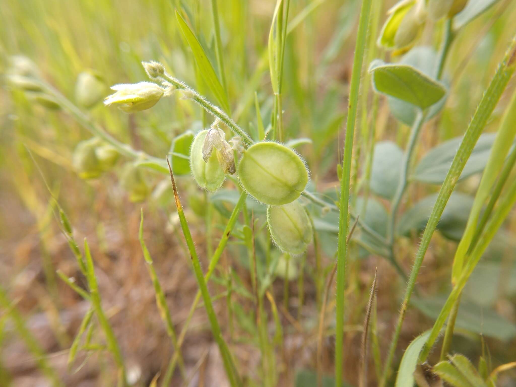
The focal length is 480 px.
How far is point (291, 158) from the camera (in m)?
0.085
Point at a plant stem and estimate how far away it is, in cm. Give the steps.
Location: (404, 174)
Endpoints: (391, 255), (420, 110)
Apparent size = √((420 − 391)² + (255 − 110)²) = 148 px
Physical size ≈ 3.6 cm
Depth = focal length × physical size / apparent size = 480 × 3.6 / 148 = 11.7 cm
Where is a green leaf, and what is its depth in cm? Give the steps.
Location: (203, 63)
Endpoints: (176, 9), (228, 112)
Apparent size = √((228 − 176)² + (112 − 9)²) = 115 px
Physical size ≈ 2.2 cm
Depth = focal length × physical size / apparent size = 480 × 2.2 / 115 = 9.2 cm
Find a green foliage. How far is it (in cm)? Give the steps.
Location: (406, 83)
Endpoints: (369, 69), (442, 97)
Apparent size = √((442 − 369)² + (97 − 69)²) = 78 px
Physical size ≈ 1.6 cm
Depth = focal length × physical size / apparent size = 480 × 1.6 / 78 = 9.8 cm
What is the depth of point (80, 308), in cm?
17.3
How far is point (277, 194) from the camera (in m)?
0.086
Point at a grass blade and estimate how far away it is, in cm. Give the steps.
Location: (160, 296)
Endpoints: (141, 210), (185, 377)
Apparent size = √((185 − 141)² + (377 − 210)²) = 173 px
Physical size ≈ 3.8 cm
Depth = focal length × physical size / apparent size = 480 × 3.8 / 173 = 10.5 cm
